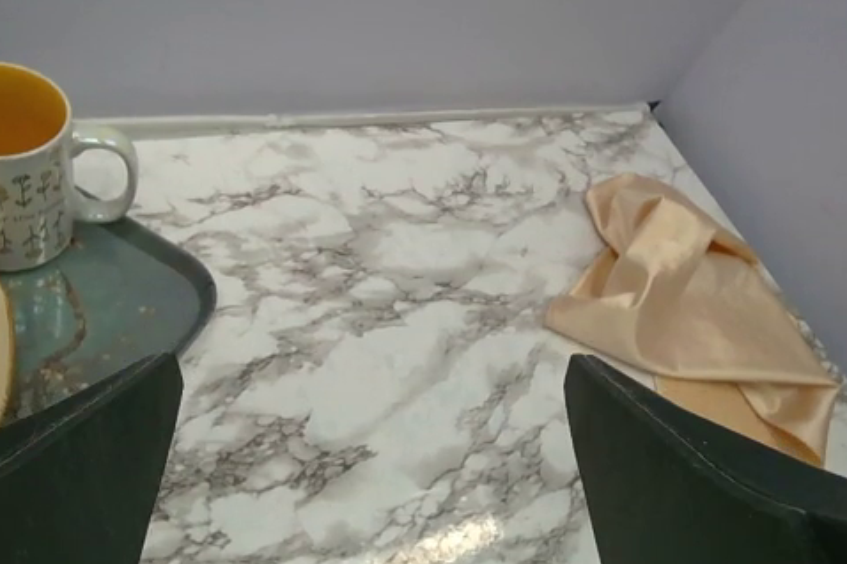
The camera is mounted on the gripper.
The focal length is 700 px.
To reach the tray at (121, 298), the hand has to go left.
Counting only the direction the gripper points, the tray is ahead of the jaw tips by 24.0 centimeters.
